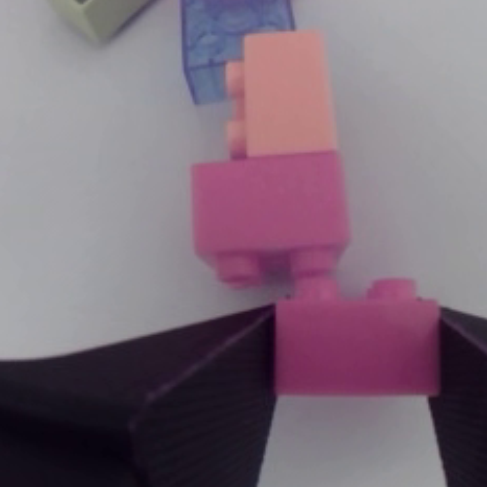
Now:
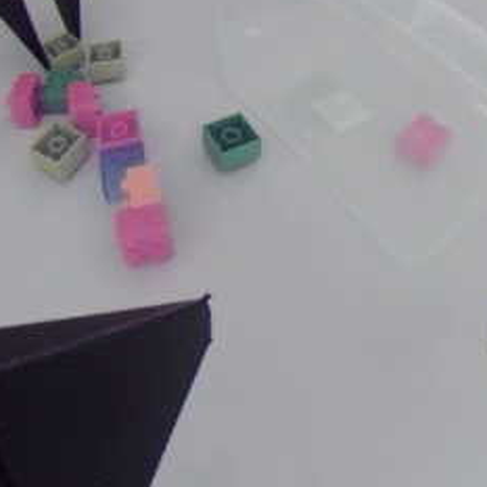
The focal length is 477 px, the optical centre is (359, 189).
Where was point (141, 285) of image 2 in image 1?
hidden
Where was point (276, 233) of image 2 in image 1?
out of view
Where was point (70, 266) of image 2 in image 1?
[89, 252]
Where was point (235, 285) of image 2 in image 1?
hidden
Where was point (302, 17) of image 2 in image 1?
out of view
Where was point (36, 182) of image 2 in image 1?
[50, 41]
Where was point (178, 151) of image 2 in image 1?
[365, 1]
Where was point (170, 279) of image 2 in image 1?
hidden
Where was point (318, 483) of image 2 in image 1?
out of view
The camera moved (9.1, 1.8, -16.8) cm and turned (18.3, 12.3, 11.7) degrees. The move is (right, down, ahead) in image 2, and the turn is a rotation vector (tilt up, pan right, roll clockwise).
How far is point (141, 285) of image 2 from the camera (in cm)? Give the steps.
Same point in image 1: hidden, so can't triangulate
Estimated depth ≈ 25.7 cm
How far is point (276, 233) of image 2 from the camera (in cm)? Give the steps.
Same point in image 1: out of view, so can't triangulate
Estimated depth ≈ 30.3 cm
